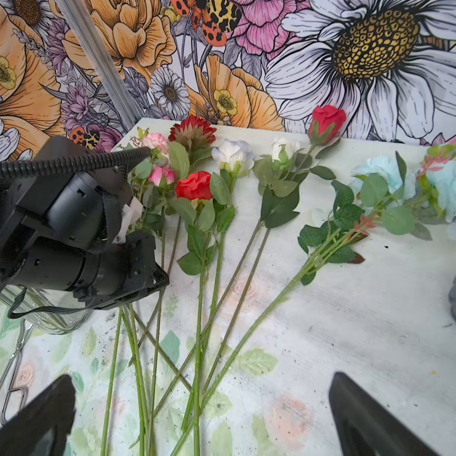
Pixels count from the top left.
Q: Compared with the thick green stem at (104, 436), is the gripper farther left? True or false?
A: false
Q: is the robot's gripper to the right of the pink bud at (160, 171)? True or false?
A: true
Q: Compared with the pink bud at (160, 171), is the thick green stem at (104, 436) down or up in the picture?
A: down
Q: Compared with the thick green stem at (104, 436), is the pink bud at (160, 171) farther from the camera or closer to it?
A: farther
